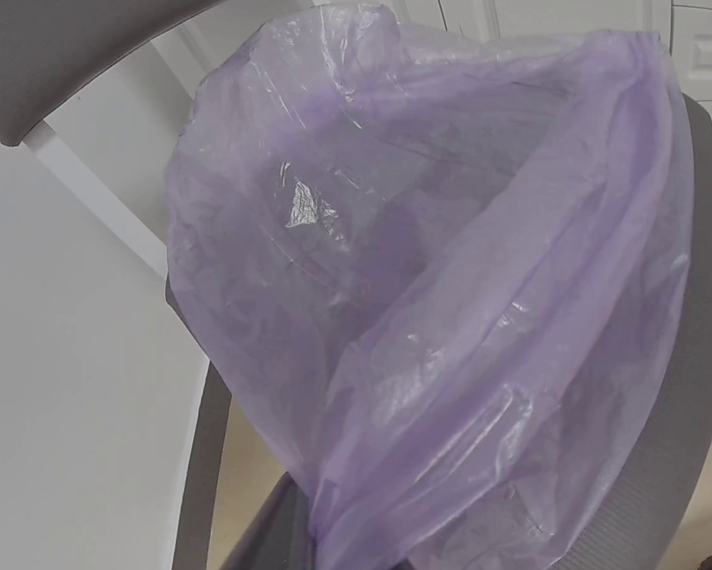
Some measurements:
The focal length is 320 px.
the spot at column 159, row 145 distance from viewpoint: 59 cm
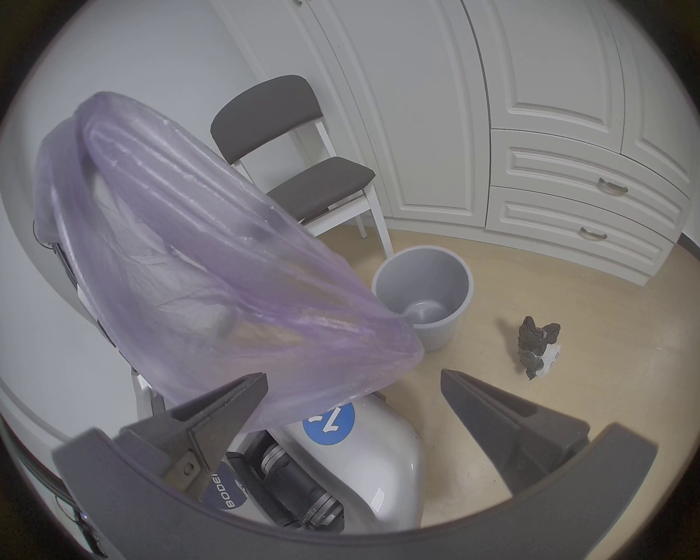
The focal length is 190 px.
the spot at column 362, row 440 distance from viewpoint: 24 cm
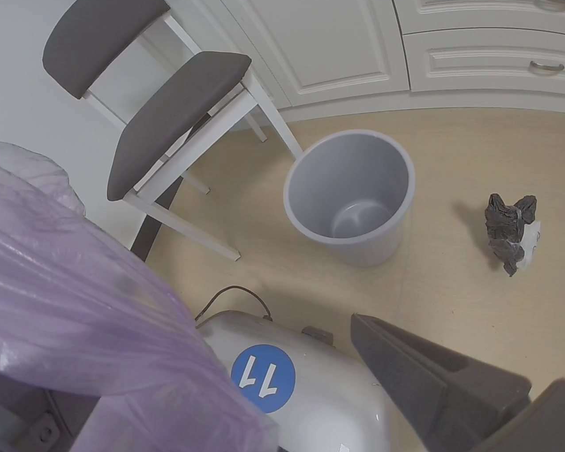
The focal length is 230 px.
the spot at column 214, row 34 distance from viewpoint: 54 cm
